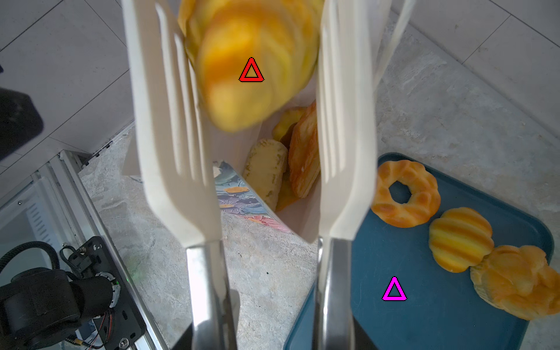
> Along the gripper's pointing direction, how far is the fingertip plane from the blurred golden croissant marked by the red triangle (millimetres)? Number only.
26
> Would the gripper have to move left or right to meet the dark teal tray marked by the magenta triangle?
right
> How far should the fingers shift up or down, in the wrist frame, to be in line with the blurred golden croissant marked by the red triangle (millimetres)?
92 up
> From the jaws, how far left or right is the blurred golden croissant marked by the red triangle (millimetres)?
6 to the left
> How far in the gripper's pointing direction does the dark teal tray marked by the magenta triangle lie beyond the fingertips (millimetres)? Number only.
145
